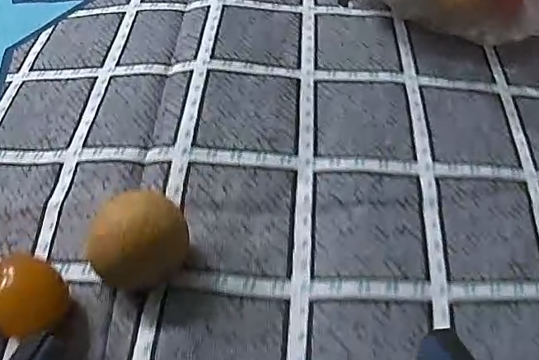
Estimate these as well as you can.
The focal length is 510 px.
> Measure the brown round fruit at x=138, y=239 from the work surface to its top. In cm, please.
2 cm
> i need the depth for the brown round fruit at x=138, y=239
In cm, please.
12 cm
